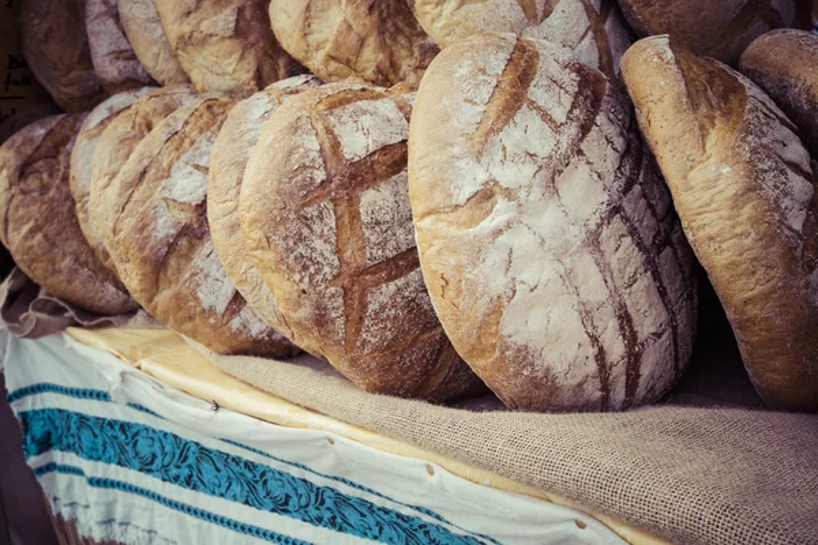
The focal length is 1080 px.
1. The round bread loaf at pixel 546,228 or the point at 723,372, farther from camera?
the point at 723,372
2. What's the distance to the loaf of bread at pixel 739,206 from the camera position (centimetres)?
approx. 82.7 centimetres
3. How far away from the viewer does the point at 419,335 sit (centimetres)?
approx. 96.5 centimetres
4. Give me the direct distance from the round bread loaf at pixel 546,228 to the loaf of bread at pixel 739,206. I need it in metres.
approx. 0.149 metres
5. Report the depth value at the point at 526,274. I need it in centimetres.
approx. 85.5 centimetres
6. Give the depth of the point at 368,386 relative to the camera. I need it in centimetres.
approx. 96.1 centimetres
